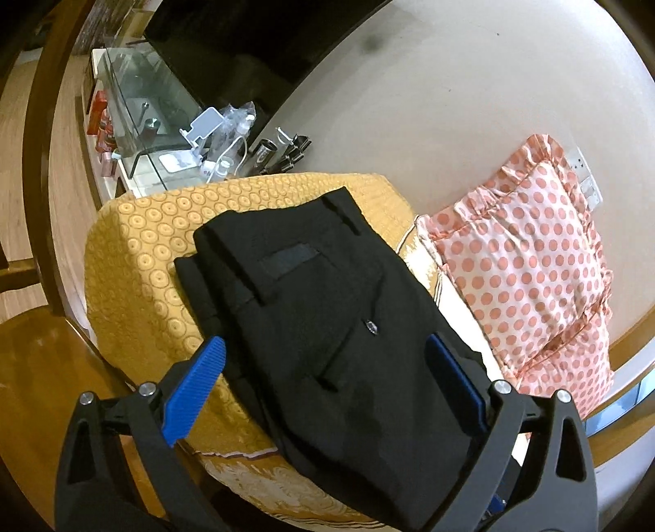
So how far away from us is the pink dotted pillow at pixel (528, 270) in this picture in m? Tell me briefly.

About 0.427 meters from the camera.

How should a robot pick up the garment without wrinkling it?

Lift it gently, supporting it from underneath.

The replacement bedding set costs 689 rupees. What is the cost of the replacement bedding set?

689 rupees

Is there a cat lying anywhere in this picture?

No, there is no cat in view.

Say the depth of the yellow patterned cover at pixel (135, 262). Give it in m. Tell me briefly.

It's about 0.107 meters away.

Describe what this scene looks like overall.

A dark garment is laid out on a yellow patterned cover, with a ruffled, dotted pink pillow against the wall beside it. Behind are a dark screen and a glass stand with small items on it, and a wooden chair is at the left. Black gripper parts with blue pads show along the bottom.

Depth-wise, the surface at (476, 455) or the black pants at pixel (328, 319): which comes first? Tell me briefly.

That would be the surface at (476, 455).

